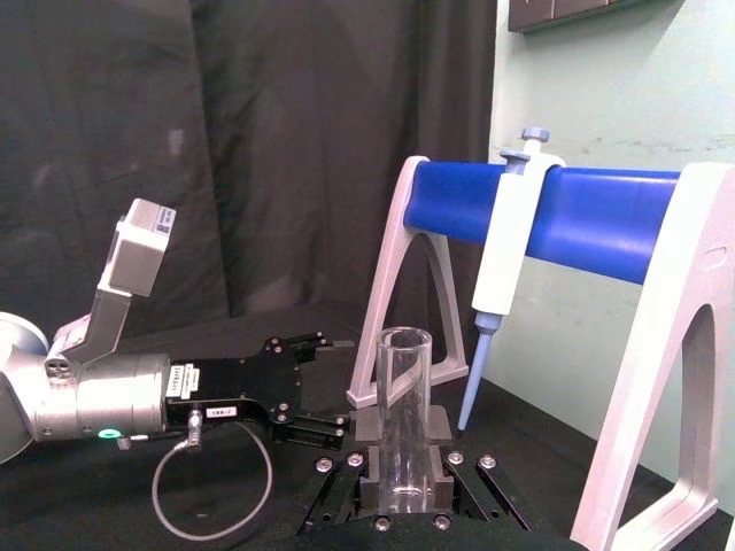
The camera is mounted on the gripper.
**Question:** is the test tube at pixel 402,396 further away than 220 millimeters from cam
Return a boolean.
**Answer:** false

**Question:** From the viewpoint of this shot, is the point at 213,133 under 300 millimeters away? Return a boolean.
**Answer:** false

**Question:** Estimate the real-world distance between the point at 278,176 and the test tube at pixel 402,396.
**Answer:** 668 millimeters

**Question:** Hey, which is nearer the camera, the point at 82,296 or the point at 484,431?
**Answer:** the point at 484,431

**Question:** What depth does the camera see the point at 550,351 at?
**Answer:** 850 millimeters

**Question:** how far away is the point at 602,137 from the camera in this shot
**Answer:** 694 millimeters

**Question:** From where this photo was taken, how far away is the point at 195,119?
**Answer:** 655 millimeters

